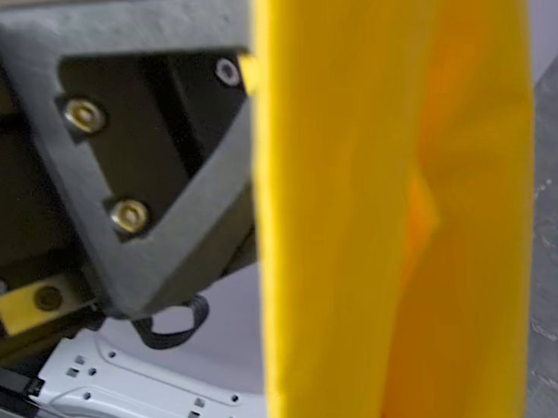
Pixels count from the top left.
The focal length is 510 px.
the spot at (x=140, y=313) depth (from camera) (mm) = 136
viewer distance to the spot at (x=517, y=73) (mm) = 69
the spot at (x=95, y=81) distance to camera (mm) = 132
distance camera to the spot at (x=17, y=46) (mm) = 134
depth diff the spot at (x=154, y=178) - the spot at (x=191, y=2) (mm) = 27
the spot at (x=66, y=178) distance from viewpoint (mm) = 138
direct distance the spot at (x=154, y=178)–the spot at (x=517, y=73) (mm) = 90
